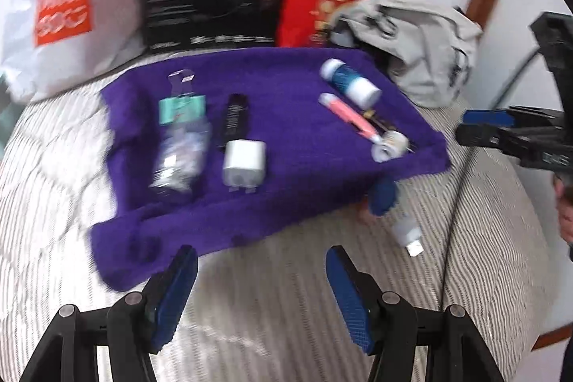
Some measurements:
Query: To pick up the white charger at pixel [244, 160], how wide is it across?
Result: 3.2 centimeters
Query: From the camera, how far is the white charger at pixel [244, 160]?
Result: 18.8 centimeters
